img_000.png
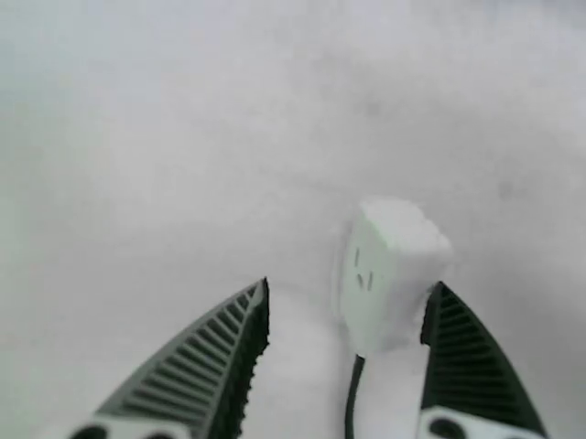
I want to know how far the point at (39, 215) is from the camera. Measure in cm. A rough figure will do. Its depth is about 14cm.
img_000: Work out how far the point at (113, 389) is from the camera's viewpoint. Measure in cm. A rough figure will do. Its depth is about 17cm.
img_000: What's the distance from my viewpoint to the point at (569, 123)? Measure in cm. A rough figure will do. 13cm, roughly.
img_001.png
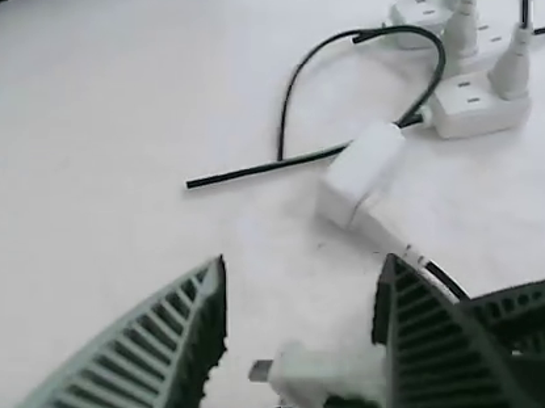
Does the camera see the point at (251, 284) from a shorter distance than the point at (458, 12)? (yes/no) yes
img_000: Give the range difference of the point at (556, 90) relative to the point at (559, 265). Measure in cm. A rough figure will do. That's about -2cm.
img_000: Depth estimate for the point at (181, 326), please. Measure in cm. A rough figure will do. Approximately 16cm.
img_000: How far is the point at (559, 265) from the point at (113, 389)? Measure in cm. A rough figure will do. 18cm
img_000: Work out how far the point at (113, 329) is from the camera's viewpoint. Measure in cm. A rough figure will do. Approximately 16cm.
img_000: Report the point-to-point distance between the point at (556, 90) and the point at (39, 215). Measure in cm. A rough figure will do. About 17cm apart.
